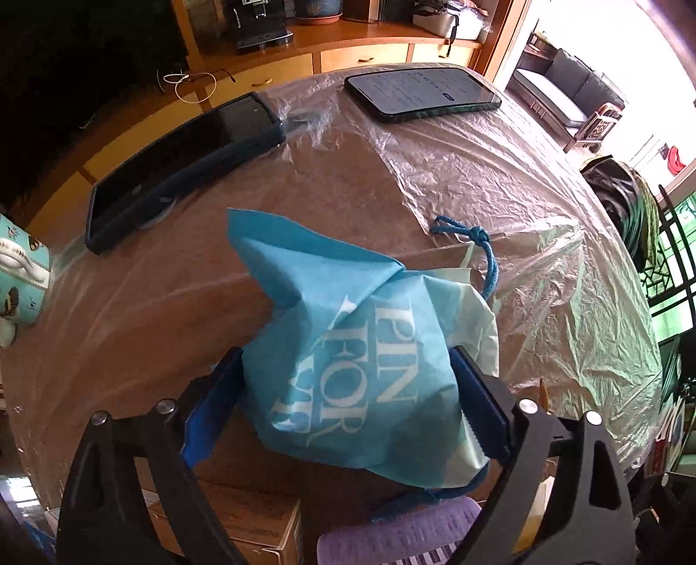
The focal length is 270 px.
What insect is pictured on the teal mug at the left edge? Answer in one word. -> Butterfly
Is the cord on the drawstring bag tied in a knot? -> Yes, the blue cord has a knot in it.
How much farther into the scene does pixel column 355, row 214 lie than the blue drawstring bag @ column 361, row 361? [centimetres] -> Roughly 5.9 centimeters.
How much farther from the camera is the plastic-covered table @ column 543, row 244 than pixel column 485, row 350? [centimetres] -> Roughly 3.6 centimeters.
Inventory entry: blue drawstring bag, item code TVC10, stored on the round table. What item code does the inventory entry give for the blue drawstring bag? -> The item code for the bag is TVC10.
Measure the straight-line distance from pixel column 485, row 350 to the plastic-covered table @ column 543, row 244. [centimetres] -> Roughly 9.5 centimeters.
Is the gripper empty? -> No, it's holding a bag.
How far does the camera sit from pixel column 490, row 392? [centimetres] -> Roughly 7.3 centimeters.
